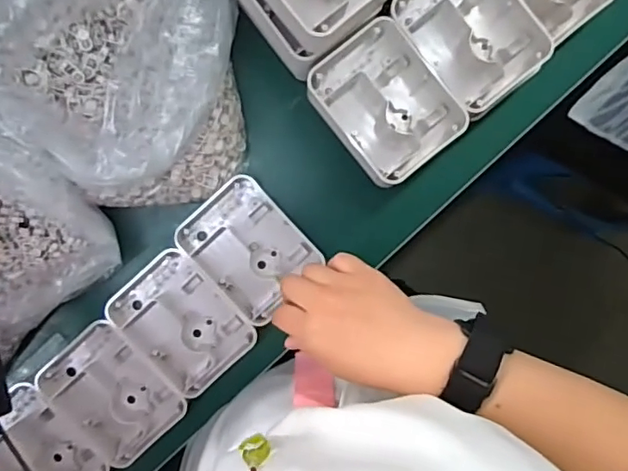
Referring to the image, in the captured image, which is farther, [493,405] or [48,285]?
[48,285]

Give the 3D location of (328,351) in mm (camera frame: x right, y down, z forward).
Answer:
(9, 77, 372)

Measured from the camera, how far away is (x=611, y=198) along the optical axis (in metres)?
1.183

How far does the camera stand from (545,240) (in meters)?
1.293

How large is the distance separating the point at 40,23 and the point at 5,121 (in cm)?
10.5

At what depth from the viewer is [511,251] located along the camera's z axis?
4.353 ft

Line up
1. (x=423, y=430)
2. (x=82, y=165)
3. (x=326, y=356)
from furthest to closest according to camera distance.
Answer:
(x=82, y=165) → (x=326, y=356) → (x=423, y=430)

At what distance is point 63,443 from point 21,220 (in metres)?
0.236

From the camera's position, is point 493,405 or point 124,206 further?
point 124,206

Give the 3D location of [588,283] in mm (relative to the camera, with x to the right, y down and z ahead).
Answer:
(607, 109, 1256)

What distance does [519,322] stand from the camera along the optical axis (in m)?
1.339

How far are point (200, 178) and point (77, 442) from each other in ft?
0.992

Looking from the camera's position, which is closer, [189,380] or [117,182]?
[117,182]

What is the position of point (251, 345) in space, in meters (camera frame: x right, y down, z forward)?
(-0.063, 0.110, 0.560)

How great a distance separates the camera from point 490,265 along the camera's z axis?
1345mm

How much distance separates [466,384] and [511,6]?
35.6cm

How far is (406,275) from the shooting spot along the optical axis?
136.9 cm

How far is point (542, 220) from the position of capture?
1282 millimetres

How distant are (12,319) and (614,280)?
1.169 metres

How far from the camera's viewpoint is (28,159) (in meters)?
0.490

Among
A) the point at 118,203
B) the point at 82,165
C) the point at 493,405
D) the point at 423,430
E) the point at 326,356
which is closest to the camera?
the point at 423,430

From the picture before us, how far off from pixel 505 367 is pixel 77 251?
1.250 ft

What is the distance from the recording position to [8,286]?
49.4 cm
